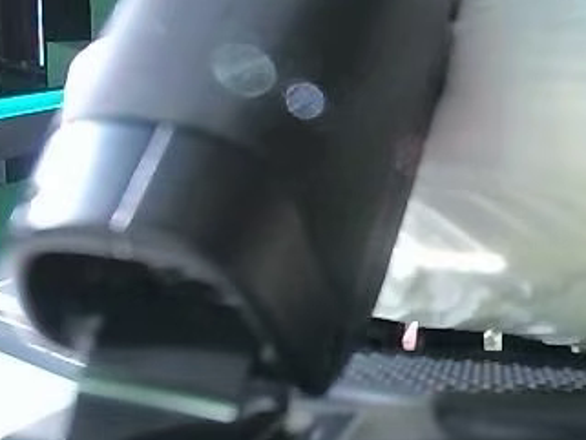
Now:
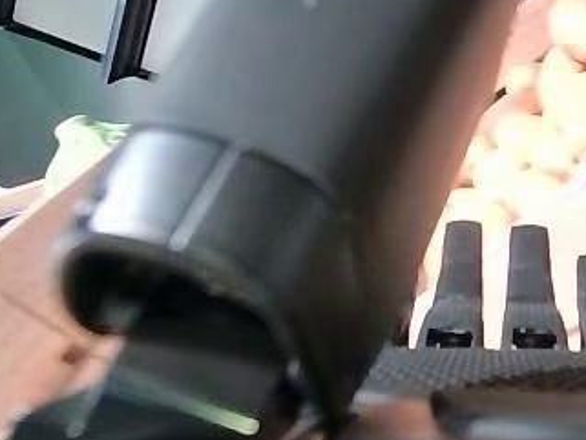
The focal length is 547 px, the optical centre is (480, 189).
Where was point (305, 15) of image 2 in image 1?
moved
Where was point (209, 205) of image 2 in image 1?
moved
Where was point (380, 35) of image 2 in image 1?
moved
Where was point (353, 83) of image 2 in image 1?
moved
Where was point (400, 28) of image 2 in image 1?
moved
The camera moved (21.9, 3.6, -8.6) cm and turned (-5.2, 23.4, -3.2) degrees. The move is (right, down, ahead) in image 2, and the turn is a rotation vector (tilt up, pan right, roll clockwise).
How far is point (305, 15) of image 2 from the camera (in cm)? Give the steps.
Match in image 1: it moved, so can't triangulate
Depth: about 5.8 cm
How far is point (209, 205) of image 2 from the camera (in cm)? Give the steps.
Match in image 1: it moved, so can't triangulate
Depth: about 4.9 cm
